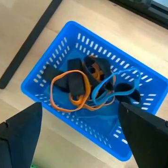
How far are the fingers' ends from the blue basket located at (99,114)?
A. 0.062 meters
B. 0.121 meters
B
